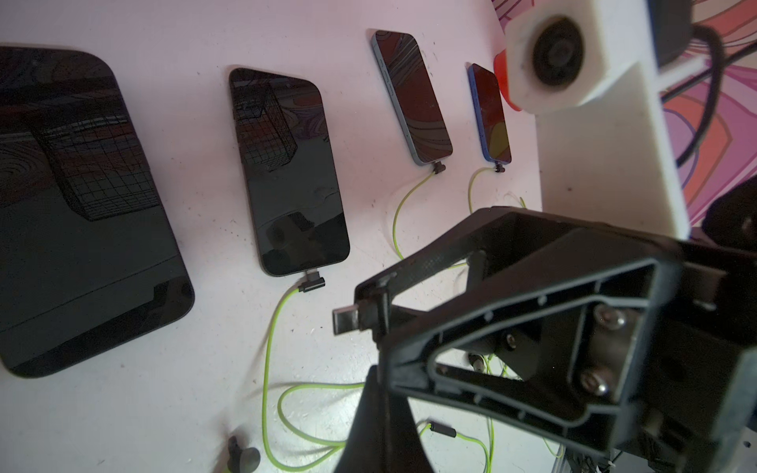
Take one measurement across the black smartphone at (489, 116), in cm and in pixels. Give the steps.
Real span ≈ 14.9 cm
Edges: (481, 67), (498, 162)
Apparent span = sqrt((498 - 481)^2 + (162 - 67)^2) = 97 px
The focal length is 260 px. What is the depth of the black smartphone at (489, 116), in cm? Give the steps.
Distance = focal length * real span / apparent span = 260 * 14.9 / 97 = 39.9 cm
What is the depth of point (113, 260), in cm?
14.0
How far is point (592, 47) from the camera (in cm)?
7.8
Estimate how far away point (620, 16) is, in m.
0.075
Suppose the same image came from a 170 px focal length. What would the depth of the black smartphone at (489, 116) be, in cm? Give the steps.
Distance = focal length * real span / apparent span = 170 * 14.9 / 97 = 26.1 cm
